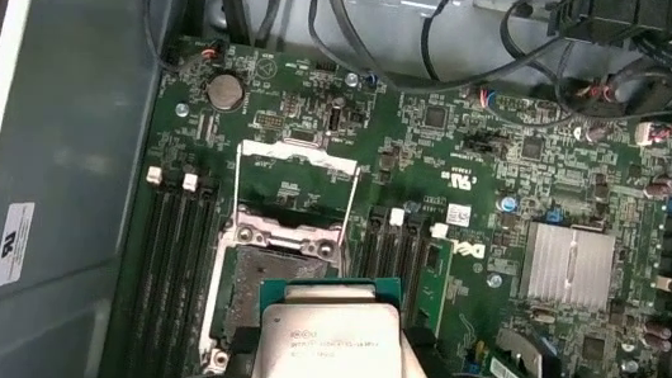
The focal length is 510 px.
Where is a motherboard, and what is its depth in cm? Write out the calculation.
Location: (514, 231)
Edge pixels: (132, 210), (658, 292)
Size in the image = sqrt((658 - 132)^2 + (292 - 210)^2) = 532 px
Physical size ≈ 30.4 cm
Distance from the camera = focal length * physical size / size in the image = 510 * 30.4 / 532 = 29.1 cm
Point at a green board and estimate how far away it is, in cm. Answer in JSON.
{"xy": [438, 159], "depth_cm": 29.1}
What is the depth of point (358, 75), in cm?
29.4
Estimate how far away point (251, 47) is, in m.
0.298
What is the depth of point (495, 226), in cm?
28.7
